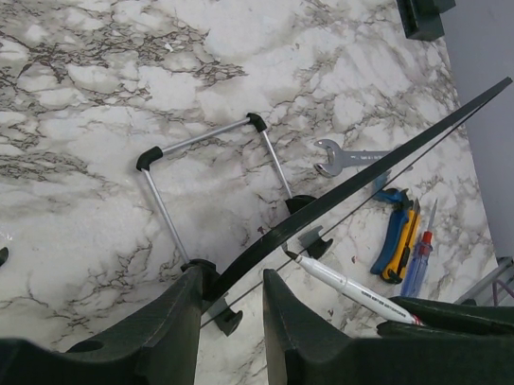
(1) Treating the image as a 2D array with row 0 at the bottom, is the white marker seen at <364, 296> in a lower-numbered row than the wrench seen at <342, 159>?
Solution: yes
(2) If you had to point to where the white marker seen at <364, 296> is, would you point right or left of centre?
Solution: right
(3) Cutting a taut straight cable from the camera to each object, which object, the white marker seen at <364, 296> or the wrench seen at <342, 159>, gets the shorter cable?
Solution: the white marker
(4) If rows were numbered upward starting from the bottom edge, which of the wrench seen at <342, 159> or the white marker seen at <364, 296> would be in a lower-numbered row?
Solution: the white marker
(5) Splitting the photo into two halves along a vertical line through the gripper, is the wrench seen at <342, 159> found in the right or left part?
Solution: right
